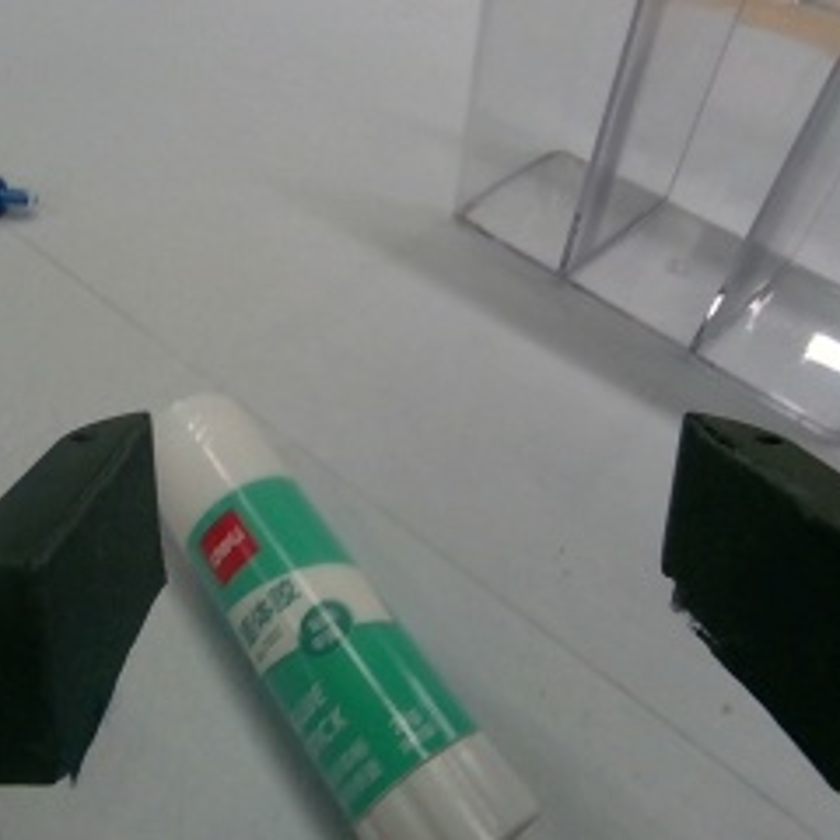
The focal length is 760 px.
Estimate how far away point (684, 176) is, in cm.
17.3
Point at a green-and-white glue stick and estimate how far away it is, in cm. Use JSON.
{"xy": [421, 778], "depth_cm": 11.2}
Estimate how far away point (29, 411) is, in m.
0.18
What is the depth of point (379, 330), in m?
0.20
